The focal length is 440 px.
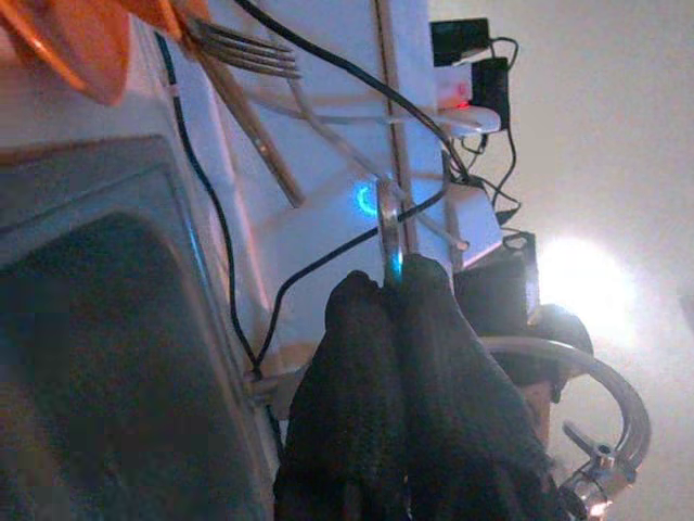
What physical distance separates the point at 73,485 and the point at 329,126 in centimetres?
38.0

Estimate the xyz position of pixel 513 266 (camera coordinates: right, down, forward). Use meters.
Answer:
(0.238, 0.009, 0.630)

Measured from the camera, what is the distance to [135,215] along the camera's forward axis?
0.845 feet

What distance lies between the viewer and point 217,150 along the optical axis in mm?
387

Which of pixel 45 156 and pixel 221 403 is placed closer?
pixel 45 156

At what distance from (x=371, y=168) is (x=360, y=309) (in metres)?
0.350

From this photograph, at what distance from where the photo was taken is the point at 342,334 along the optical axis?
0.246ft

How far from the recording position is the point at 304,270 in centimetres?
37.1

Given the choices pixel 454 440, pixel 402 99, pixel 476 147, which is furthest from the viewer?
pixel 476 147

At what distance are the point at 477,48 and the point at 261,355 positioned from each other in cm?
37.1

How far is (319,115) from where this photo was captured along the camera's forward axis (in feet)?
1.290

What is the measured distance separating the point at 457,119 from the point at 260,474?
1.263 ft

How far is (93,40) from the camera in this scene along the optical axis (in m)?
0.202

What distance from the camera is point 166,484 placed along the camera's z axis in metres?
0.396

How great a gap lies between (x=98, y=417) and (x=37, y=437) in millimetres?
45

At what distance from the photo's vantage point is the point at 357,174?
1.384 ft

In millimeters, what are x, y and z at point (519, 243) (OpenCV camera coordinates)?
(298, -29, 758)

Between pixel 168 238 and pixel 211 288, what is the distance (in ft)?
0.250

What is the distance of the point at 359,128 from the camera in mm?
405

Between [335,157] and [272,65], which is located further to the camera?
[335,157]

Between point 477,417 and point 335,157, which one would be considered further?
point 335,157

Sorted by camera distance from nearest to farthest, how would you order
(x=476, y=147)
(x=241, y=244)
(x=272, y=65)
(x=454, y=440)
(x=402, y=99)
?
(x=454, y=440) → (x=272, y=65) → (x=402, y=99) → (x=241, y=244) → (x=476, y=147)

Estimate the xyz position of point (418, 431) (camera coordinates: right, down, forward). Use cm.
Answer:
(1.0, 2.5, 6.3)
